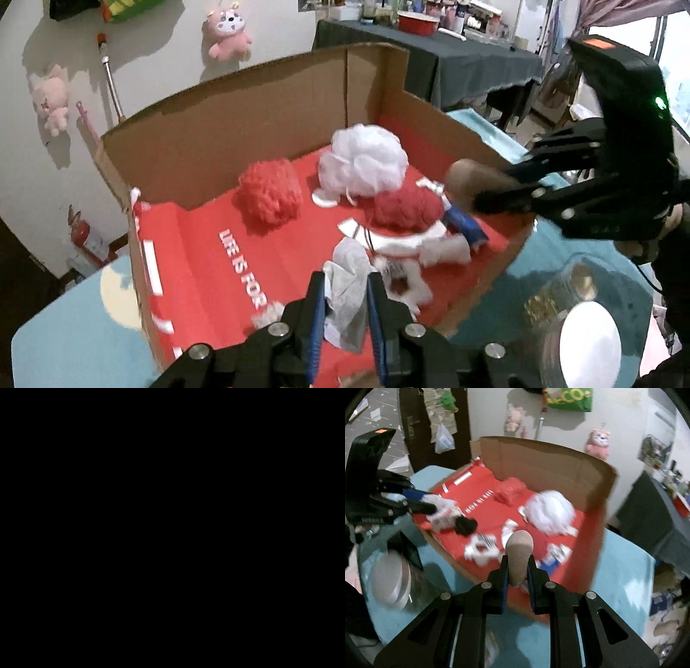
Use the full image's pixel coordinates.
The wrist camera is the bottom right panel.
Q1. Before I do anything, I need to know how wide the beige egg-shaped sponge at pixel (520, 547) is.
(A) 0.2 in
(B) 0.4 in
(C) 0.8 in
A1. (C) 0.8 in

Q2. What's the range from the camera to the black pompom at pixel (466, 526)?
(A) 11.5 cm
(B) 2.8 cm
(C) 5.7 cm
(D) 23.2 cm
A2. (D) 23.2 cm

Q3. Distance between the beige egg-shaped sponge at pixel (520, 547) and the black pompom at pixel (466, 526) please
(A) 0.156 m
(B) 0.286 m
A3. (A) 0.156 m

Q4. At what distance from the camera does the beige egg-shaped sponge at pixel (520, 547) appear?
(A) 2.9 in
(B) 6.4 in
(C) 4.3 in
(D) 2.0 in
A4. (C) 4.3 in

